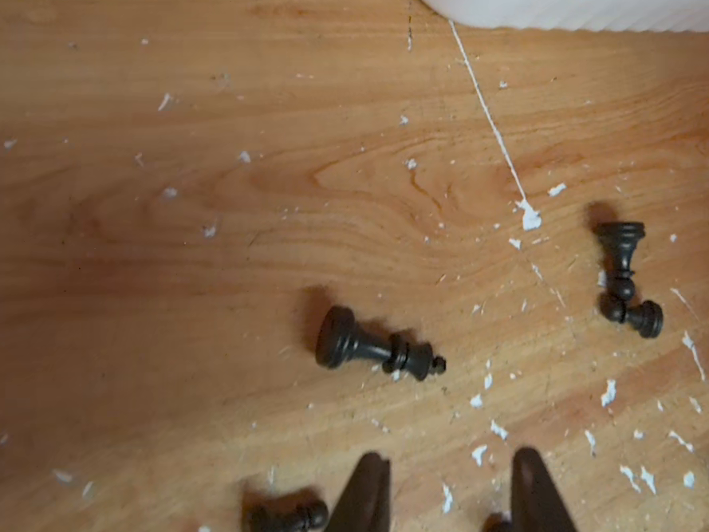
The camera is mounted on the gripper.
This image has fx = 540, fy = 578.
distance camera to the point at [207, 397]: 18.9 cm
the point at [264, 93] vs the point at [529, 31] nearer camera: the point at [264, 93]
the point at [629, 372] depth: 22.6 cm
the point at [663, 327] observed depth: 23.5 cm
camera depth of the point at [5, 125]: 18.7 cm
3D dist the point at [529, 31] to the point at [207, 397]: 20.5 cm
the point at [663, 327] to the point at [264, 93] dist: 20.0 cm
